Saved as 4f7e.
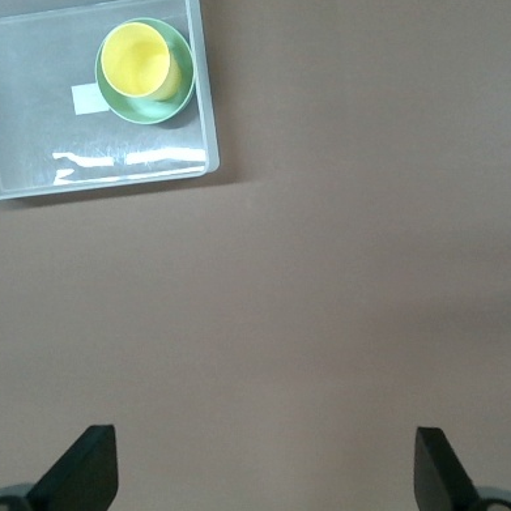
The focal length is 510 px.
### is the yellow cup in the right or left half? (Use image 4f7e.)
Left.

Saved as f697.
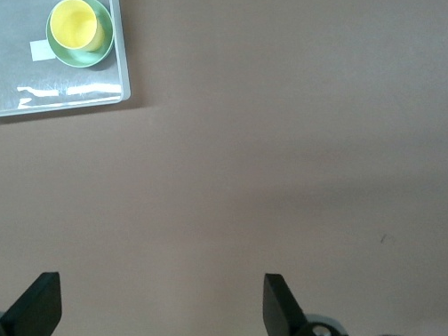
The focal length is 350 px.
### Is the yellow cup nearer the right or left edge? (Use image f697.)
Left.

